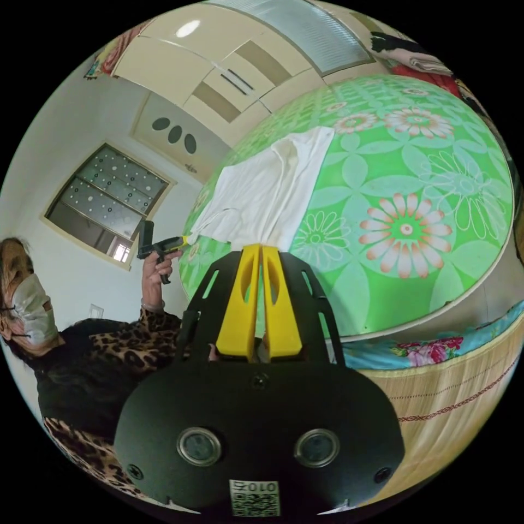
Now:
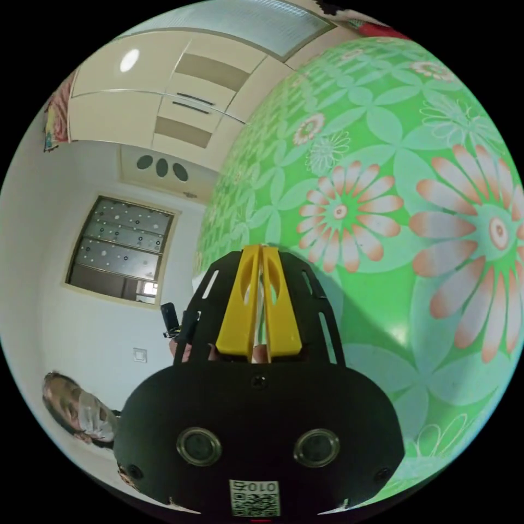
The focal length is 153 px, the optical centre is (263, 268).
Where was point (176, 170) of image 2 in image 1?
[187, 140]
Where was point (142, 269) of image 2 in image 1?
[122, 225]
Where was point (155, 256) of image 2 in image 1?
[139, 217]
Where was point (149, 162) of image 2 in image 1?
[165, 126]
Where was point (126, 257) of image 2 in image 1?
[111, 209]
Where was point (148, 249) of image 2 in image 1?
[134, 207]
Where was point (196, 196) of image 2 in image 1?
[196, 172]
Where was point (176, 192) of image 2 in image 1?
[178, 163]
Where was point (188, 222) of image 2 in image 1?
[180, 194]
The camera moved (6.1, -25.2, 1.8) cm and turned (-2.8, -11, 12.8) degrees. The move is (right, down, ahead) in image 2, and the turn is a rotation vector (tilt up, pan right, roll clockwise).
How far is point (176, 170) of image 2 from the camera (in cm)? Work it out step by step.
Match in image 1: (187, 140)
Lens distortion: too large to triangulate
Estimated depth: about 156.2 cm
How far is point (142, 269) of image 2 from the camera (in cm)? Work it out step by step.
Match in image 1: (122, 225)
Lens distortion: too large to triangulate
Estimated depth: about 170.4 cm
